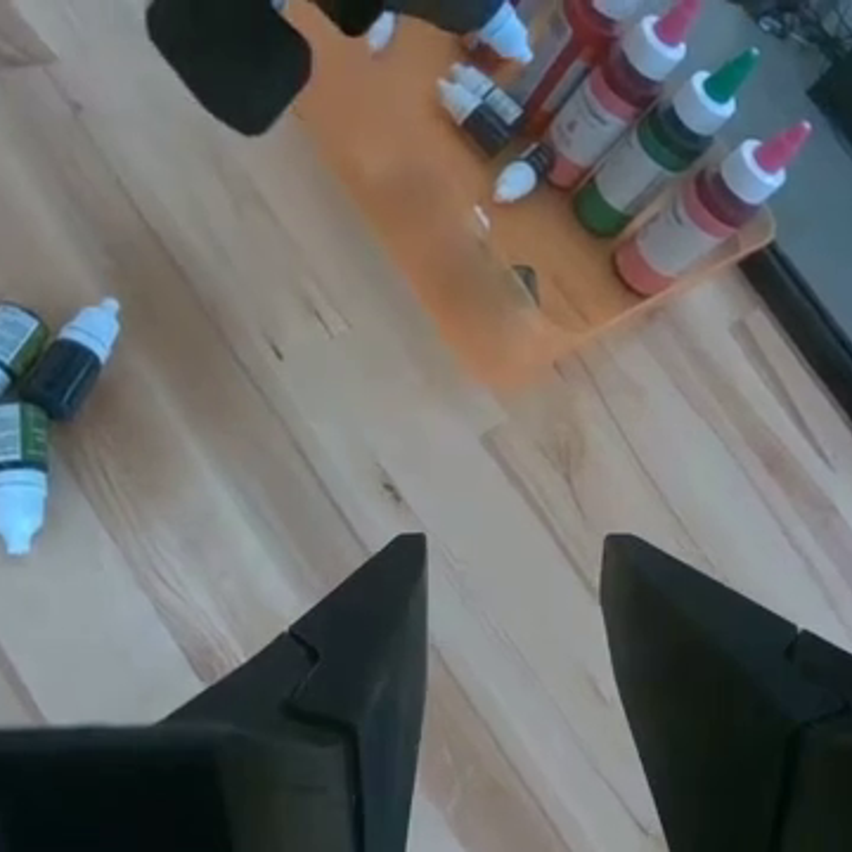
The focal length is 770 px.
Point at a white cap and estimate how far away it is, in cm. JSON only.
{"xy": [17, 486], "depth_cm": 24.1}
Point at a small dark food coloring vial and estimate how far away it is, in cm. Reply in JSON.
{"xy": [57, 382], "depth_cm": 25.9}
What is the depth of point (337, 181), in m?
0.371
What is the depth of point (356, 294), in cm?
35.0
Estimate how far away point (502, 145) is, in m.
0.414
